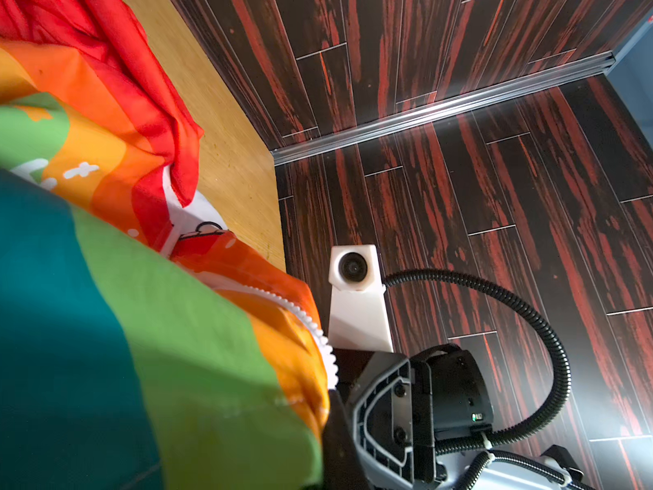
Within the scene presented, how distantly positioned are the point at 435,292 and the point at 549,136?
49.0 cm

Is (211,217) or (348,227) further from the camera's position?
(348,227)

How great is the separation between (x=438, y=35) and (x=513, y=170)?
37.0 cm

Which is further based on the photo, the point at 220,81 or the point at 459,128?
the point at 459,128

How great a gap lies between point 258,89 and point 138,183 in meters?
0.499

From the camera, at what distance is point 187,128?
0.258 m

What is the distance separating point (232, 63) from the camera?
57.3 cm

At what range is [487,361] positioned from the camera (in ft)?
2.145

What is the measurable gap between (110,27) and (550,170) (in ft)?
2.952

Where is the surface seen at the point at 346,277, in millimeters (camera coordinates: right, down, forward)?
(14, 22, 200)

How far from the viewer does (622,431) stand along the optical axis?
58.7 centimetres

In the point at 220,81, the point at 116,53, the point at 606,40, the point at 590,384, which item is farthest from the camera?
the point at 606,40

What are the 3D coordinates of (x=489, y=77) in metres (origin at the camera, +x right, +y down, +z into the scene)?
(0.426, -0.411, 0.749)

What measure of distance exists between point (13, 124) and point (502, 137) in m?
0.928

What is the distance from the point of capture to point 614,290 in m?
0.640

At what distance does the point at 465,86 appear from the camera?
76.6 centimetres

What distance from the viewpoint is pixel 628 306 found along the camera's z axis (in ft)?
2.064

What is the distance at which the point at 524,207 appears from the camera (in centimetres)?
71.7

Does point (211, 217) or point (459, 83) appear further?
point (459, 83)

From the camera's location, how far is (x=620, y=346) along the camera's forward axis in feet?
2.023

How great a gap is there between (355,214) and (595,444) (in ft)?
2.305

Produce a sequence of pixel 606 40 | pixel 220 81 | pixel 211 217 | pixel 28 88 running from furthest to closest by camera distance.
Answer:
pixel 606 40
pixel 220 81
pixel 211 217
pixel 28 88

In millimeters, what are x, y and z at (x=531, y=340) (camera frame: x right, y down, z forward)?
(468, 205, 648)
